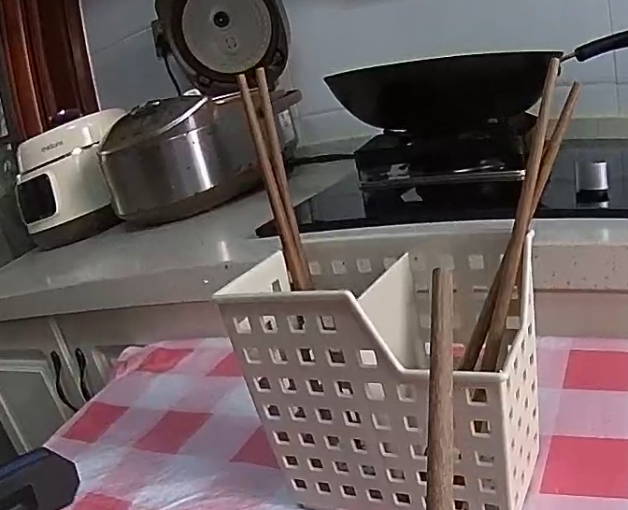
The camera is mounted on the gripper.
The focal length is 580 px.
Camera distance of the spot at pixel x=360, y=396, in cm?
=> 27.6 cm
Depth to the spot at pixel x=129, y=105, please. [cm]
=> 136.3 cm
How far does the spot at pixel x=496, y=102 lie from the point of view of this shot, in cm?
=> 64.3 cm
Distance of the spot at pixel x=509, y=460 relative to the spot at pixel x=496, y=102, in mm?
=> 496 mm
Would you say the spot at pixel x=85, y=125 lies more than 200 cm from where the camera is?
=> no
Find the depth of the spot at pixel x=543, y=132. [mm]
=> 272 mm
